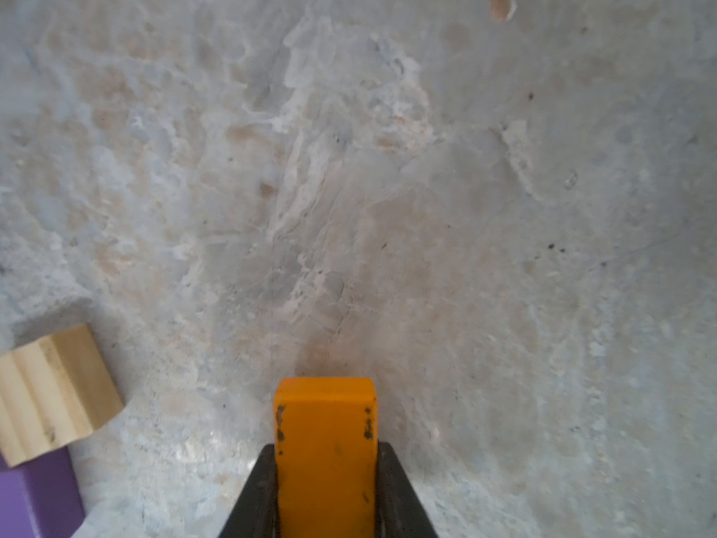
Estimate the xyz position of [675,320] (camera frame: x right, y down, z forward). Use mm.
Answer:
(106, 16, 111)

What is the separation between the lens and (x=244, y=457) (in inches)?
3.86

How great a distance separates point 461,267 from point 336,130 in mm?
58

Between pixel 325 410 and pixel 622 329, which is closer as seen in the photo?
pixel 325 410

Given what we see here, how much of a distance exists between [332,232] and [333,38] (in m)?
0.05

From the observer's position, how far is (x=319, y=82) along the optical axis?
0.10 m

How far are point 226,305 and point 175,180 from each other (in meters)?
0.04

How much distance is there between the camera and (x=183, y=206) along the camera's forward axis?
0.304 feet

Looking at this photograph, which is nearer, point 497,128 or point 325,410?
point 325,410

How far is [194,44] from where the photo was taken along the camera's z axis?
9.1 centimetres

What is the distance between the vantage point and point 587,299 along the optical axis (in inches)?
4.25

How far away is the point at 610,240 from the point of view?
108mm

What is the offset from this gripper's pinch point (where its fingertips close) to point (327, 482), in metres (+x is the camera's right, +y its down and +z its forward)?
(0.002, -0.002, -0.011)

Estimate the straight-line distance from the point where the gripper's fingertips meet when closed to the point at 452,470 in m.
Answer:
0.05

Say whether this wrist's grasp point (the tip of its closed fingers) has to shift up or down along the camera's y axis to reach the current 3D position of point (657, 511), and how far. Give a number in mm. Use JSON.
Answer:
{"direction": "down", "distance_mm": 25}

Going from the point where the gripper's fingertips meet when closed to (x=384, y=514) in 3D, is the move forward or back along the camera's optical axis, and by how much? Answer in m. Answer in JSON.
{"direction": "back", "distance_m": 0.019}

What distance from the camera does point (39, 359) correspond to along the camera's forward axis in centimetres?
7.7

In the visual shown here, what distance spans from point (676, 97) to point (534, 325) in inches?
3.04

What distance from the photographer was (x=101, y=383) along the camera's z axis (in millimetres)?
87

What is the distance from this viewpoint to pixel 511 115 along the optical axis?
102 millimetres

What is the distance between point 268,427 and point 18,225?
102 millimetres

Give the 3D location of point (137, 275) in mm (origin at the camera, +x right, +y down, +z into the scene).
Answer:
(-73, 2, 92)

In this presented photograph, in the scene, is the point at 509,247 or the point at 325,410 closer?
the point at 325,410

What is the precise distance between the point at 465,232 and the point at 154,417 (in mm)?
120

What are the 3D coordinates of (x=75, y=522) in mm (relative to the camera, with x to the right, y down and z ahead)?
(-97, 81, 88)
